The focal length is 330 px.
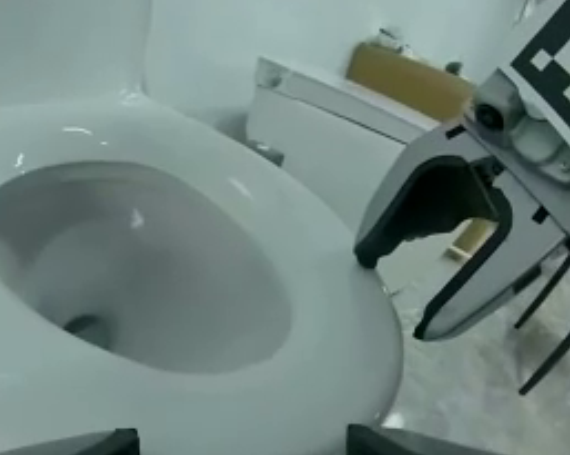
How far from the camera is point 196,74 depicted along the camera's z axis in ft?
2.997

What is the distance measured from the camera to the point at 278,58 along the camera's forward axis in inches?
35.97

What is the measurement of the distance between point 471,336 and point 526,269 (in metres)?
0.964

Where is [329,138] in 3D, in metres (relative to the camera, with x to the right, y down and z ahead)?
(0.110, -0.219, 0.825)

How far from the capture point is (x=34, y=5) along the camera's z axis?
12.22 inches

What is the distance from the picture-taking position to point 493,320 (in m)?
1.045

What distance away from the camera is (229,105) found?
1073 millimetres

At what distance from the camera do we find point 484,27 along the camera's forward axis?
2.646 meters

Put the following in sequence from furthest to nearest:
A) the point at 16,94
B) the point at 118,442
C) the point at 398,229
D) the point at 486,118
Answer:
the point at 16,94, the point at 398,229, the point at 486,118, the point at 118,442

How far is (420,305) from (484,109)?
0.918 m

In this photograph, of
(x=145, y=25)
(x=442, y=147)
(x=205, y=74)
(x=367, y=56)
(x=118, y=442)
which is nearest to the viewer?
(x=118, y=442)

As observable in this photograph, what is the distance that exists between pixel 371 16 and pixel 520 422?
5.203ft

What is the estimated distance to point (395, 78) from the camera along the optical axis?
133.8cm

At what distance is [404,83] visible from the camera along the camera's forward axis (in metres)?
1.317

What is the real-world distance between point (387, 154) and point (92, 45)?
61.8 centimetres

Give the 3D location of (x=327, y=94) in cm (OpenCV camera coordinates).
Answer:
(10.4, -31.8, 78.9)

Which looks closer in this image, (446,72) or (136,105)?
(136,105)

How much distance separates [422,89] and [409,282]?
0.804 metres

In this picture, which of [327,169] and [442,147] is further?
[327,169]

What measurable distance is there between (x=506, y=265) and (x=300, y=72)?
777mm

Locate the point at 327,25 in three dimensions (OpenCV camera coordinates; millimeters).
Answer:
(172, -770, 1206)

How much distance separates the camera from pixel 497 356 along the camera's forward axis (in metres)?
0.905
